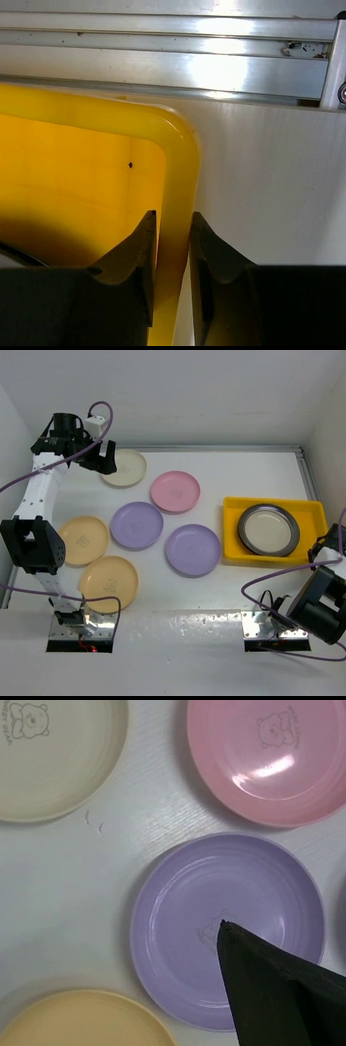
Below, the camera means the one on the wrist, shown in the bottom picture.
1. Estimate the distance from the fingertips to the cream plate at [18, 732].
approximately 0.283 m
